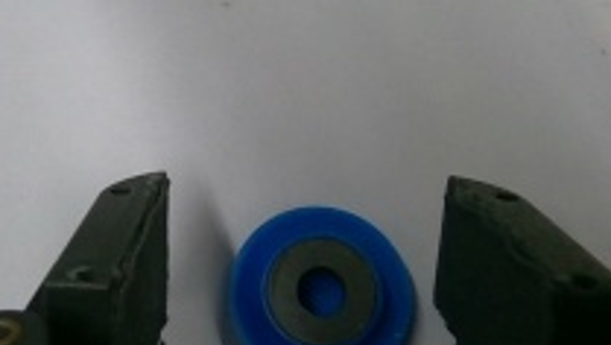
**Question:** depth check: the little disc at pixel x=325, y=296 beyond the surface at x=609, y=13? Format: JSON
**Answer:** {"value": false}

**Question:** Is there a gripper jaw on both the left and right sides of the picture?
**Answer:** Yes, on both sides

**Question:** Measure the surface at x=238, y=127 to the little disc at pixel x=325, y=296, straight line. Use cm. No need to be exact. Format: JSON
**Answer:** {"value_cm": 4}

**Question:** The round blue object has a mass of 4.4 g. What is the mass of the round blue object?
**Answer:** 4.4 g

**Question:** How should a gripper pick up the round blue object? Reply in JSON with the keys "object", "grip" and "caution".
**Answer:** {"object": "round blue object", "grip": "center it between the jaws and close them evenly on its outer sides", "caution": "use gentle force so it does not slip or roll away"}

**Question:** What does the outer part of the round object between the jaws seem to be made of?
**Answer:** Plastic

